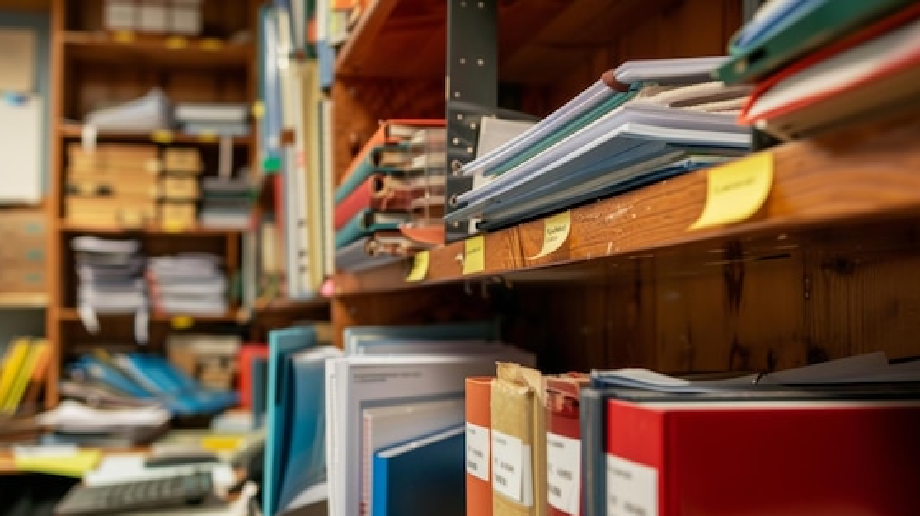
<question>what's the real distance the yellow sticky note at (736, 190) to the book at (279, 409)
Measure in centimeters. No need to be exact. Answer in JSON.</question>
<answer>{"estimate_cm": 104}</answer>
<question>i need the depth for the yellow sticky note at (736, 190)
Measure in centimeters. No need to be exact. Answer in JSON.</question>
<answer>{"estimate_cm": 108}</answer>
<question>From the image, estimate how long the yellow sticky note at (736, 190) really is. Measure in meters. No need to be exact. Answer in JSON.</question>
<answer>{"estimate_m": 0.09}</answer>
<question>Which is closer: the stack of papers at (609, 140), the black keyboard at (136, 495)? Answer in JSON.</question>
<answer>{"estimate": "stack of papers"}</answer>
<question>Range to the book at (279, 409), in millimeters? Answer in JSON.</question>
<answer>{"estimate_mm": 1960}</answer>
